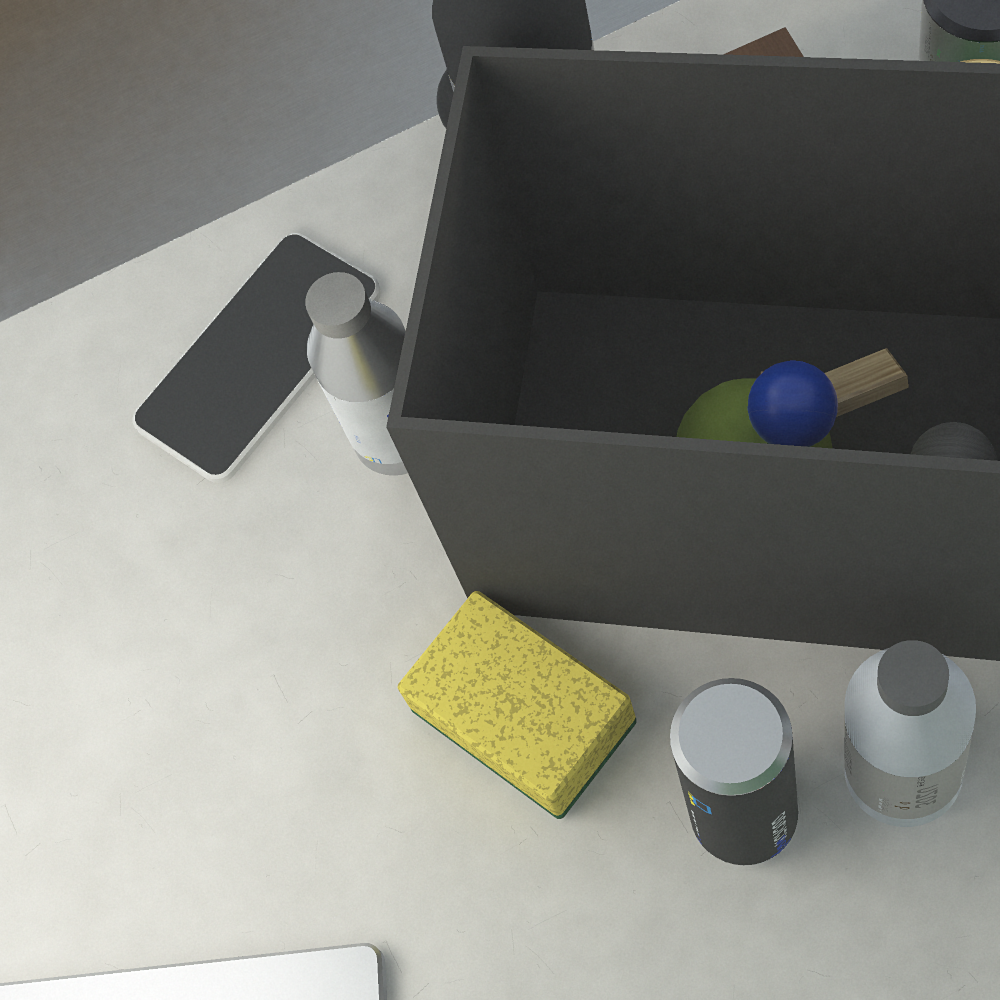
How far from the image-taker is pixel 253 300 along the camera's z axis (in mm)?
1122

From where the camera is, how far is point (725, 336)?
1.069 meters

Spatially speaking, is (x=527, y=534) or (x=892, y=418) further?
(x=892, y=418)

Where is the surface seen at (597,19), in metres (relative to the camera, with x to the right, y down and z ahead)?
(0.107, -0.527, 2.125)

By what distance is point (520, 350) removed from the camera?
1067 mm

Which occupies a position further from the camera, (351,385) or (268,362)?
(268,362)

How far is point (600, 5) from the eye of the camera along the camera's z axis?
2.132 metres

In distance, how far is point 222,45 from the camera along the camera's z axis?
2.193m

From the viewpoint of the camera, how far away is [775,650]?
3.259 feet

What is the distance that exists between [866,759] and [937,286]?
0.285 metres

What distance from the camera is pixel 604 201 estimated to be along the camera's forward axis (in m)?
1.003

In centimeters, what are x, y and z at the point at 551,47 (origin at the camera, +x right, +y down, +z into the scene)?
(2.5, -22.0, 94.1)

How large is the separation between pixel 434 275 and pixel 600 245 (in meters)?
0.197

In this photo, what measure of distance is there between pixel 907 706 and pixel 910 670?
0.053 feet

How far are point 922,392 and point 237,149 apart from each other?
4.107ft

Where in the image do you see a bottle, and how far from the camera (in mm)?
(357,364), 967 mm

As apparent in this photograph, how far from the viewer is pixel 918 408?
40.68 inches

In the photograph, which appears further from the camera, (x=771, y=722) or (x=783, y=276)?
(x=783, y=276)
